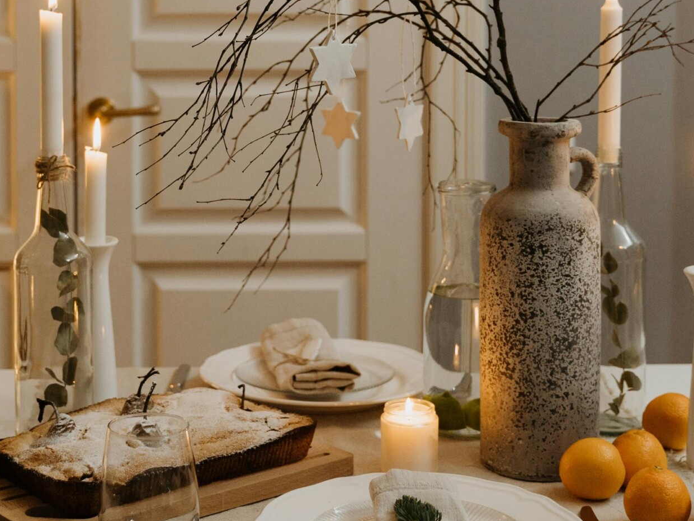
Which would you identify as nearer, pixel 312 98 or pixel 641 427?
pixel 641 427

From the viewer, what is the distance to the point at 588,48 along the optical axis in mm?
2259

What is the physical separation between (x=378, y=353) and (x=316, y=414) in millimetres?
227

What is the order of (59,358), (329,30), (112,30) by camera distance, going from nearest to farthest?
(329,30), (59,358), (112,30)

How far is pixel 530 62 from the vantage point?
2267 mm

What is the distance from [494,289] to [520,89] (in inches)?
56.0

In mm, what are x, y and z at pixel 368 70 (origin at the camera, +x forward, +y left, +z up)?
(2230, -48, 437)

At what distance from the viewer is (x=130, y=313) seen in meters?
2.24

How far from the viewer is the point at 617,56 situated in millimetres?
1041

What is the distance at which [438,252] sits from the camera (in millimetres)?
2229

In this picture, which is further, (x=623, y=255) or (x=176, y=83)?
(x=176, y=83)

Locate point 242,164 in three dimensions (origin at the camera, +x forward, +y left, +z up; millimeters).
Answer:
(2234, 243, 222)

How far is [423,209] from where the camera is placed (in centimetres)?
227

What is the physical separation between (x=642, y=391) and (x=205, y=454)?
0.51m

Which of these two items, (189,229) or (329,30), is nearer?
(329,30)

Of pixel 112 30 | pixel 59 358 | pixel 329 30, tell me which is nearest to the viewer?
pixel 329 30

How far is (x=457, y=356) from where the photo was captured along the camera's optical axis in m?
1.10

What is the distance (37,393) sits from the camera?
101cm

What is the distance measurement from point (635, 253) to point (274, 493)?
47 centimetres

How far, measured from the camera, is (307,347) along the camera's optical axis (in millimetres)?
1208

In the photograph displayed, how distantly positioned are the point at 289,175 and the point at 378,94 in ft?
0.91

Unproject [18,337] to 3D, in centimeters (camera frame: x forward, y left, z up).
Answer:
(101, 35, -8)

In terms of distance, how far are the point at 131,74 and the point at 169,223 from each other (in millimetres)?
353
